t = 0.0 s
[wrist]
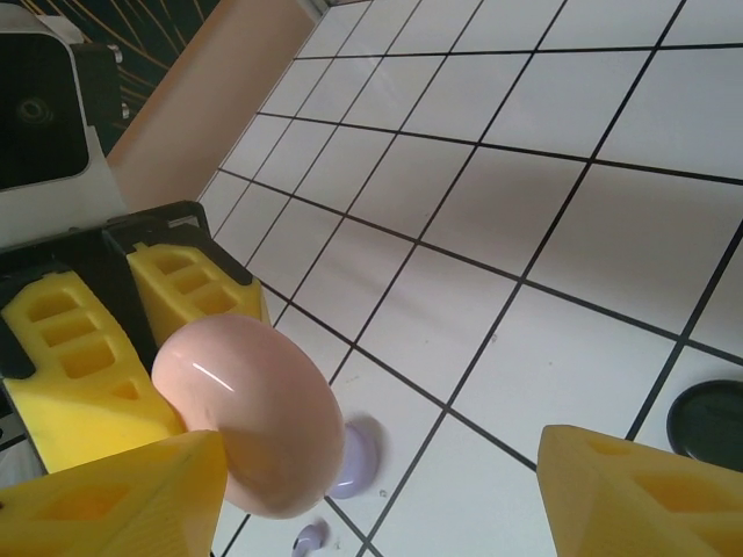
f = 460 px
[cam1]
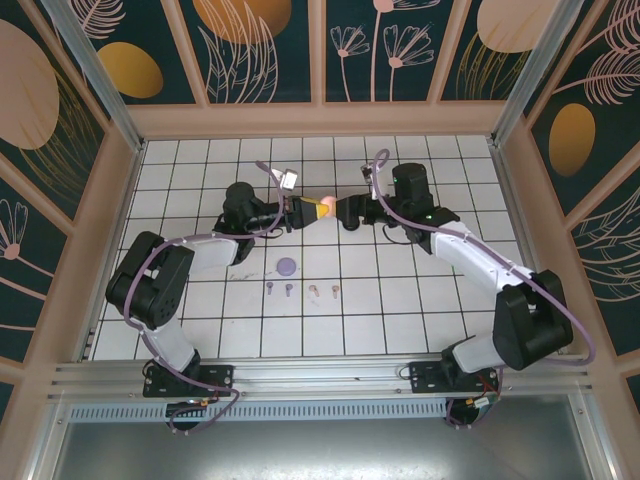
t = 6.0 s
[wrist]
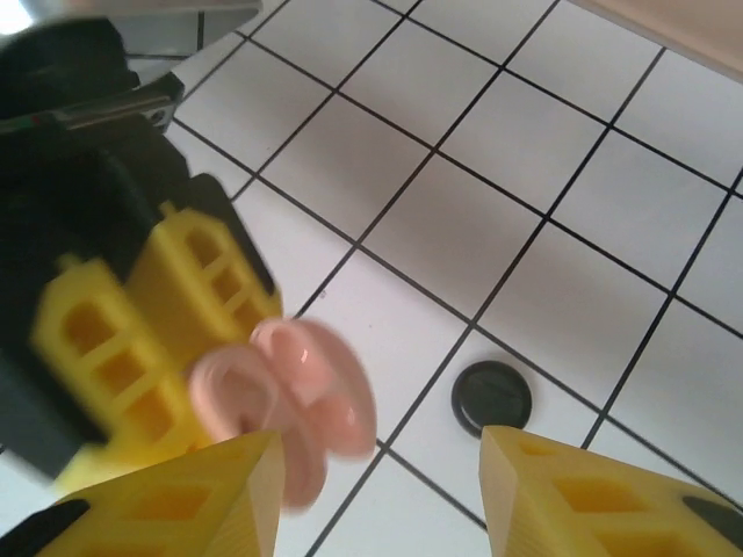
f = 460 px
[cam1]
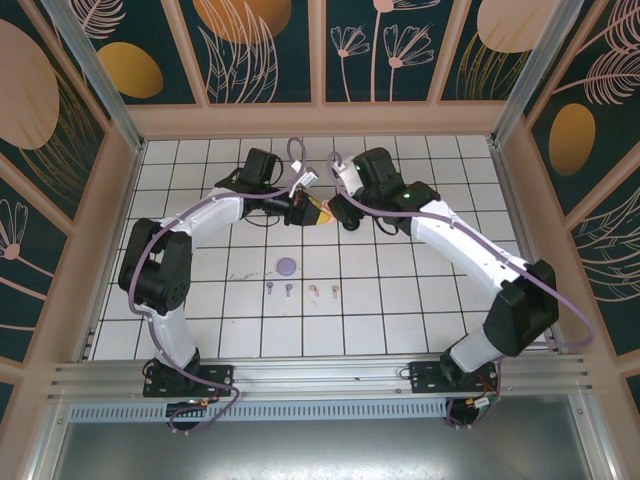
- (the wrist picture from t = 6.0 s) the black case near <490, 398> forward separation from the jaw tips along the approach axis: 0.151 meters
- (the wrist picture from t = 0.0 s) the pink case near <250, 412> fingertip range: 0.028 meters
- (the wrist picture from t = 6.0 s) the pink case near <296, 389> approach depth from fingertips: 0.030 meters
